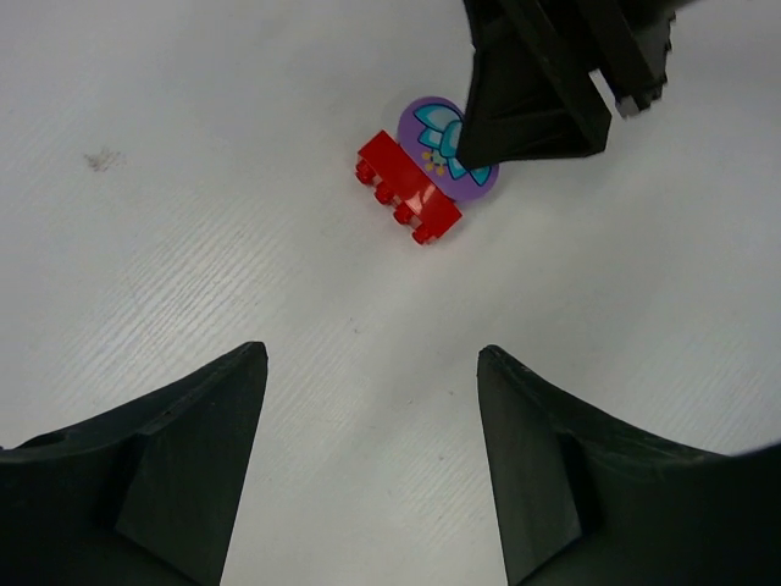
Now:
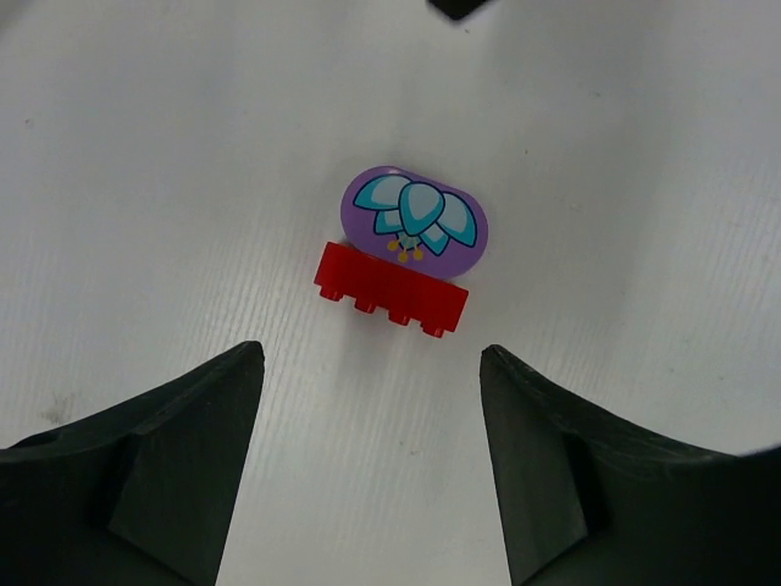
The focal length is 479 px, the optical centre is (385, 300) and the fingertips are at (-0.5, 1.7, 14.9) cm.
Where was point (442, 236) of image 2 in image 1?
[463, 167]
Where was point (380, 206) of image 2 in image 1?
[430, 125]
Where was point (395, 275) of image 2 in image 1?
[417, 177]
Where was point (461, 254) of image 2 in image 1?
[470, 187]
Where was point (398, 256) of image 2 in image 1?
[425, 165]
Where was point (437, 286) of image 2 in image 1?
[442, 201]
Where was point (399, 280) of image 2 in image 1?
[418, 182]
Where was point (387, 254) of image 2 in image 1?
[419, 159]
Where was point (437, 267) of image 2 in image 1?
[449, 187]
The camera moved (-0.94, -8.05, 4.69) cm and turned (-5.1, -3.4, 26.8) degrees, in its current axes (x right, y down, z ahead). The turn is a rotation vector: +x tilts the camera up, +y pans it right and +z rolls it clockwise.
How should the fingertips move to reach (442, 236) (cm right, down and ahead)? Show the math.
Same point in image 1: (463, 167)
Lens distortion: small
Without the rotation = (463, 167) rotated by (5.1, 3.4, -26.8) degrees = (413, 91)
Parallax in y = 91 − 236 = -145 px
Pixels from centre = 91 − 300 = -209 px
Depth = (focal length × move down − pixels from centre × move ahead) ÷ parallax = (479 × (-8.05) − (-209) × 4.69) ÷ (-145) = (-3855.95 − (-980.21)) ÷ (-145) = -2875.74 ÷ (-145) = 19.8 cm
Right of the camera = (x − centre x) × depth ÷ focal length = (442 − 385) × 19.8 ÷ 479 = 2.4 cm
Down from the camera = (y − centre y) × depth ÷ focal length = (236 − 300) × 19.8 ÷ 479 = -2.6 cm
Offset = (right, down, depth) − fingertips = (2.4, -2.6, 19.8) − (-0.5, 1.7, 14.9) = (2.9, -4.3, 4.9) cm
Would the fingertips close on that exact spot? no
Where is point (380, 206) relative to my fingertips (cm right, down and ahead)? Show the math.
Same point in image 1: (430, 125)
Lens distortion: small
Without the rotation = (430, 125) rotated by (5.1, 3.4, -26.8) degrees = (363, 68)
Parallax in y = 68 − 206 = -138 px
Pixels from centre = 68 − 300 = -232 px
Depth = (focal length × move down − pixels from centre × move ahead) ÷ parallax = (479 × (-8.05) − (-232) × 4.69) ÷ (-138) = (-3855.95 − (-1088.08)) ÷ (-138) = -2767.87 ÷ (-138) = 20.1 cm
Right of the camera = (x − centre x) × depth ÷ focal length = (380 − 385) × 20.1 ÷ 479 = -0.2 cm
Down from the camera = (y − centre y) × depth ÷ focal length = (206 − 300) × 20.1 ÷ 479 = -3.9 cm
Offset = (right, down, depth) − fingertips = (-0.2, -3.9, 20.1) − (-0.5, 1.7, 14.9) = (0.3, -5.6, 5.2) cm
Would the fingertips close on that exact spot? no
